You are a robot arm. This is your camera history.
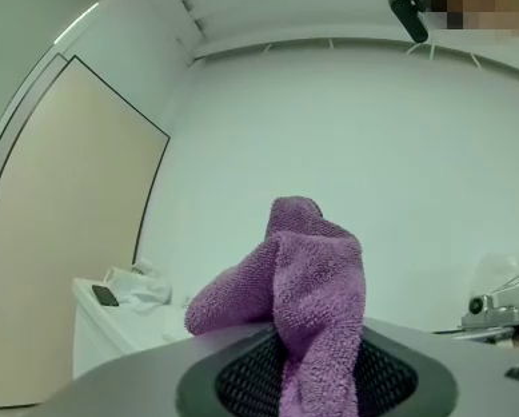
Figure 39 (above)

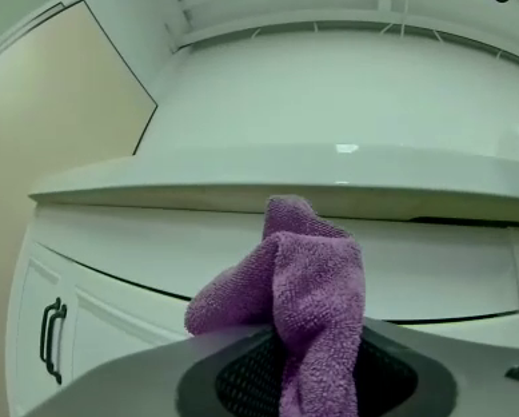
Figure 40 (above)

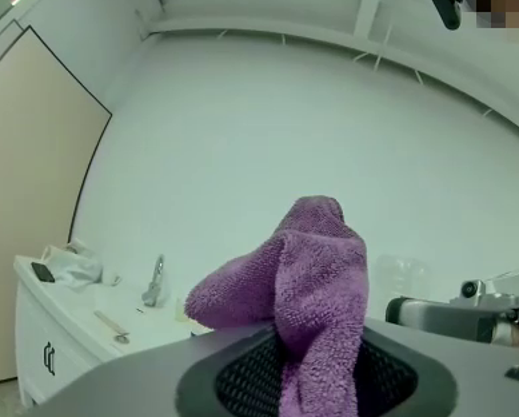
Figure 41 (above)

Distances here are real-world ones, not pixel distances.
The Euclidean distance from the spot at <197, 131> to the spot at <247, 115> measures 33cm.
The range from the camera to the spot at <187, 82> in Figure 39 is 184cm.
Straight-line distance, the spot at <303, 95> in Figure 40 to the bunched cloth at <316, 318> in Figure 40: 119cm.
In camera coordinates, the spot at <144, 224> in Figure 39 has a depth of 141cm.
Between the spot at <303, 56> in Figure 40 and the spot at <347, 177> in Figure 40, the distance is 154cm.
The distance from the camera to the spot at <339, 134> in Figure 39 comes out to 100cm.
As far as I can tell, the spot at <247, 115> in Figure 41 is 121cm from the camera.
